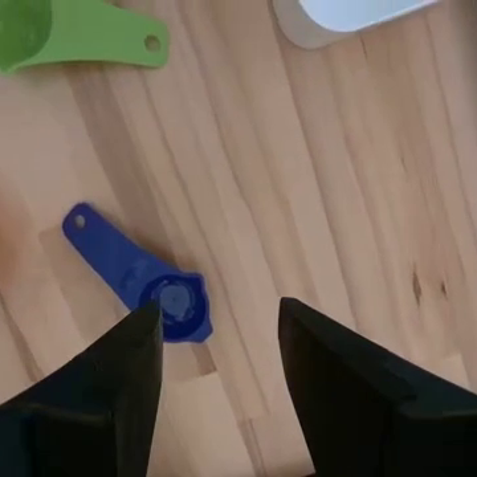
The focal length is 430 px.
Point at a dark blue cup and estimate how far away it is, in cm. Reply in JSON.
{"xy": [150, 280], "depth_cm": 30.4}
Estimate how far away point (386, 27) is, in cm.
28.5
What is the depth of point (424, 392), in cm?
6.1
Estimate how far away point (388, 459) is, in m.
0.061
